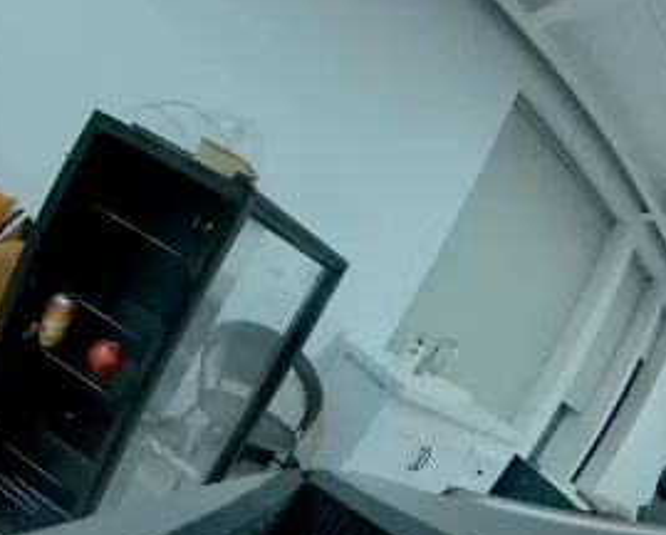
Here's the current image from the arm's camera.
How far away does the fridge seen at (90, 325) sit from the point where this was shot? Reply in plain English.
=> Roughly 0.77 metres.
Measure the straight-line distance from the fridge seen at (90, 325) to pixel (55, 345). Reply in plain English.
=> I get 0.09 metres.
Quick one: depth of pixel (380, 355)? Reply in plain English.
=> 1.71 metres.
